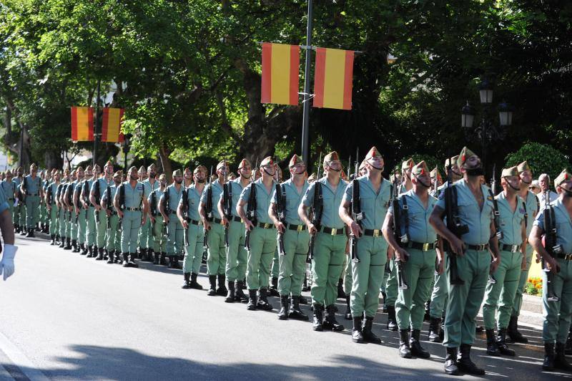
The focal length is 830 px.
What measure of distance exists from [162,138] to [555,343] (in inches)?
912

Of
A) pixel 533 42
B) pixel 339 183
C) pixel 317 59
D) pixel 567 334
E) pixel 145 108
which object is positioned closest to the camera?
pixel 567 334

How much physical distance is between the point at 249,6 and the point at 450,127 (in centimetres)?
845

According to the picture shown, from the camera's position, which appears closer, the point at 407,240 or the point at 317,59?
the point at 407,240

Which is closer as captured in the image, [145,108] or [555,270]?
[555,270]

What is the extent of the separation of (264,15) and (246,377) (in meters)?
22.8

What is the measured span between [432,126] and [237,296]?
1975 cm

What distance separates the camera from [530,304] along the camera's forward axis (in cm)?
1242

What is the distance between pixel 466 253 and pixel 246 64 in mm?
21692

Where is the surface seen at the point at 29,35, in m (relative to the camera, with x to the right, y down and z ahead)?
(-10.10, -6.10, 32.62)

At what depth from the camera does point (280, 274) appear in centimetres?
1115

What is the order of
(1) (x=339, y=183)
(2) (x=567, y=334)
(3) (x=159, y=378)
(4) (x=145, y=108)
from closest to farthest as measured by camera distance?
(3) (x=159, y=378) → (2) (x=567, y=334) → (1) (x=339, y=183) → (4) (x=145, y=108)

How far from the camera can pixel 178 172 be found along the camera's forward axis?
17531 millimetres

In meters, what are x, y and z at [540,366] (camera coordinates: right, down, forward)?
(2.64, 1.82, 8.59)

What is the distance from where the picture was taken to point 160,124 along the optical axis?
29891 millimetres

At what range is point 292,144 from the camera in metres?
36.4

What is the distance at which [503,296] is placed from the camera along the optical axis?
9555mm

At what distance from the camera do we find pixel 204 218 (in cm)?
1338

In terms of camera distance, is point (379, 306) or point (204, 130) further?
point (204, 130)

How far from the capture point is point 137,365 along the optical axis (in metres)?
7.75

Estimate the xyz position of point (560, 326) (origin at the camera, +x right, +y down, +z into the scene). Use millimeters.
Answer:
(2869, 1418, 8664)

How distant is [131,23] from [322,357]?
2062 centimetres

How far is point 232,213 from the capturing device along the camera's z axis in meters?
12.9
